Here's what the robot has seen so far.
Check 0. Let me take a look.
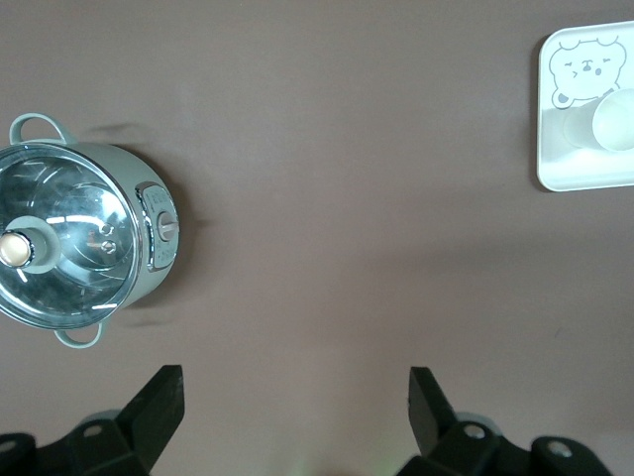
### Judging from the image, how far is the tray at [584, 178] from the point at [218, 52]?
Approximately 56.9 centimeters.

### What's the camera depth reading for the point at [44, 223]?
Approximately 44.9 centimeters.

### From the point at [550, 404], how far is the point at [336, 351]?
Approximately 37.0 centimeters.

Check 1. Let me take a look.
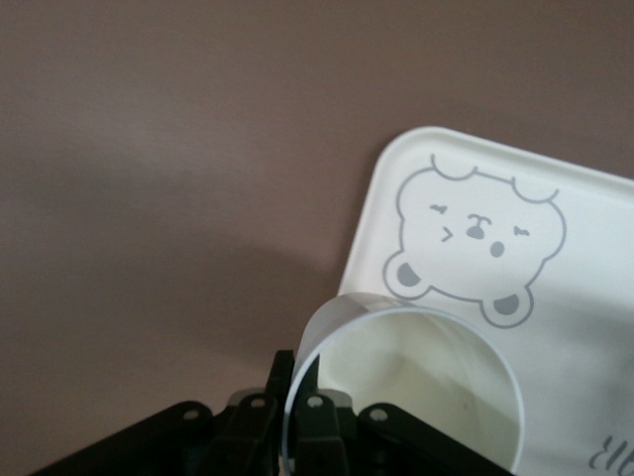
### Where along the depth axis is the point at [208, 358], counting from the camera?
Approximately 25.4 centimeters.

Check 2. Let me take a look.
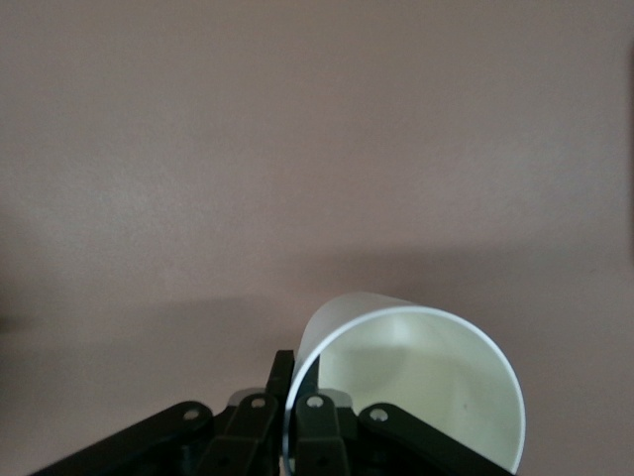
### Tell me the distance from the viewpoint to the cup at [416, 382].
Approximately 19.4 centimeters.

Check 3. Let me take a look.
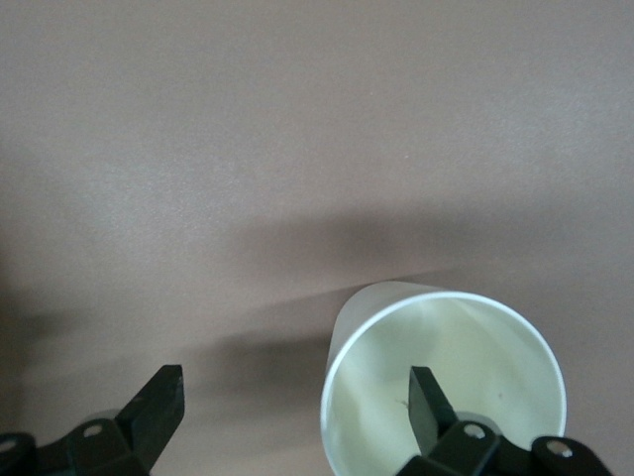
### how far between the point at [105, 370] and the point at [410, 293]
Approximately 15.9 centimeters.

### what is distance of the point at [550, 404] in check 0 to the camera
Approximately 63.8 centimeters.

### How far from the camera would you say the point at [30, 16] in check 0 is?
Approximately 55.5 centimeters.

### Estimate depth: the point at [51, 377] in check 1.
Approximately 26.3 centimeters.

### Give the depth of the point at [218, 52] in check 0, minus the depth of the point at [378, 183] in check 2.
25.2 centimeters.

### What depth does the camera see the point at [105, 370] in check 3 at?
Approximately 19.5 centimeters.

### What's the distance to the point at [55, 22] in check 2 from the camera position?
Approximately 28.1 centimeters.

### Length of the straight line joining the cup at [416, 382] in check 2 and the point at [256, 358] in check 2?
Approximately 14.4 centimeters.

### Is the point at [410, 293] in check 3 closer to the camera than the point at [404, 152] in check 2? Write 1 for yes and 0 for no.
1

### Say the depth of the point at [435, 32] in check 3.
Approximately 19.2 centimeters.

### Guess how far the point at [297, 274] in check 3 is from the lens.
Approximately 19.6 centimeters.

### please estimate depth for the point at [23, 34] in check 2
Approximately 27.9 centimeters.

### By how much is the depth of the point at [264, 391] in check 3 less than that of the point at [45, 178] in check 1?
5.5 centimeters.

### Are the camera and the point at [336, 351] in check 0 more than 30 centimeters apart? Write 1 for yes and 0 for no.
1

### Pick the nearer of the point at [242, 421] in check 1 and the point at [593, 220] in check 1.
The point at [242, 421] in check 1.

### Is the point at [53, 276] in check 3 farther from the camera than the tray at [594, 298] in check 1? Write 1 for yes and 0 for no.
0

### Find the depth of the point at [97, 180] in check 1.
Approximately 25.2 centimeters.

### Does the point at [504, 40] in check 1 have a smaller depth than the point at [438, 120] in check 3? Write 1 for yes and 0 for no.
0

